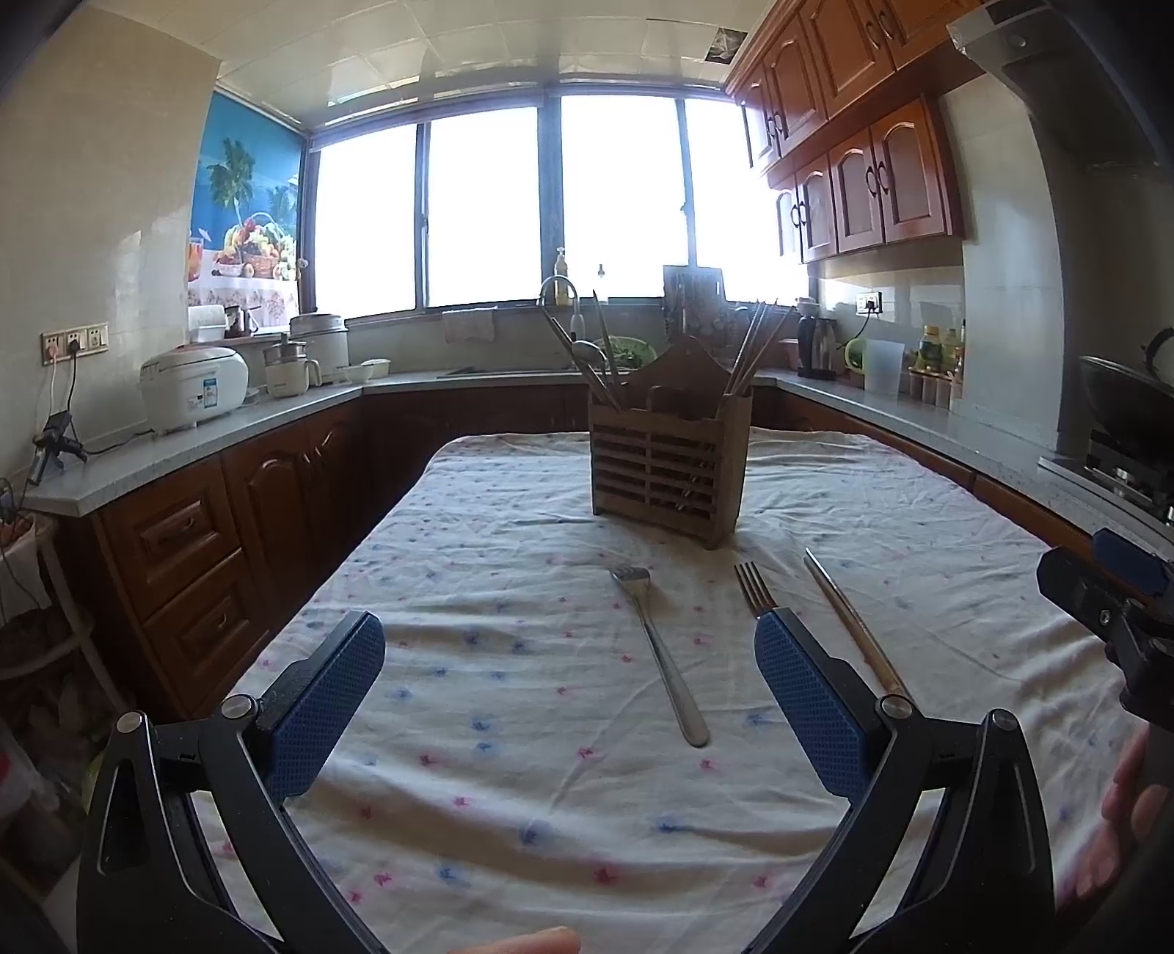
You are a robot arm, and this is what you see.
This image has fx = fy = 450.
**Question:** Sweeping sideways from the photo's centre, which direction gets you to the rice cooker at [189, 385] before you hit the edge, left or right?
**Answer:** left

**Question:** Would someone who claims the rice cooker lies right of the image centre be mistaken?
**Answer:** yes

